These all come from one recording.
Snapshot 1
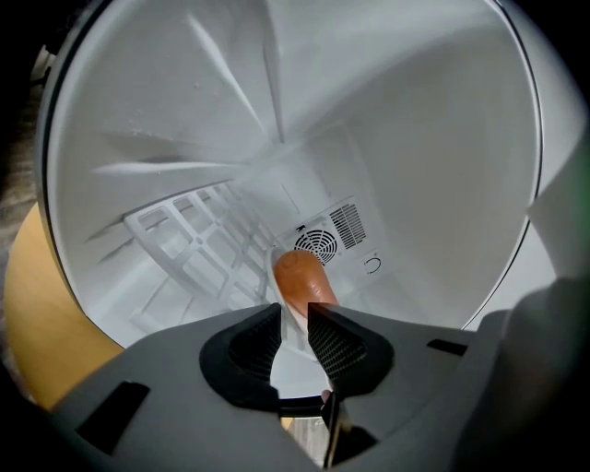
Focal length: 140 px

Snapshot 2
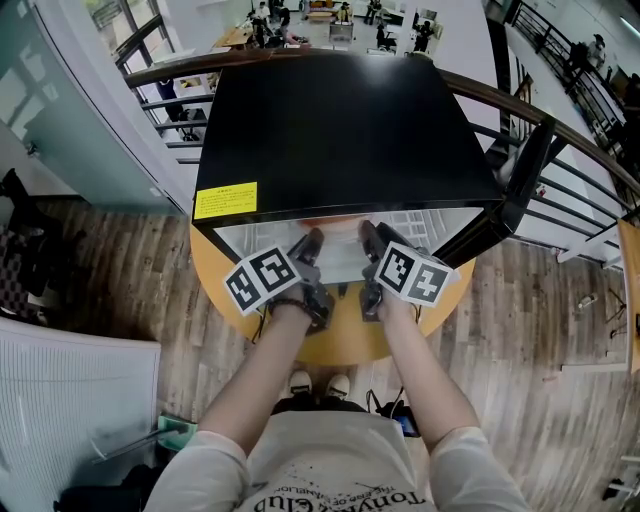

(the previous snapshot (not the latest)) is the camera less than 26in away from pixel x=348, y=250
Yes
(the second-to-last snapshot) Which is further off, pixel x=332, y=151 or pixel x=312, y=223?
My answer is pixel x=312, y=223.
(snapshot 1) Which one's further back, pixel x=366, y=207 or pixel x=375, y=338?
That's pixel x=366, y=207.
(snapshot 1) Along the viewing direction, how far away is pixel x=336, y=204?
Roughly 9.0in from the viewpoint.
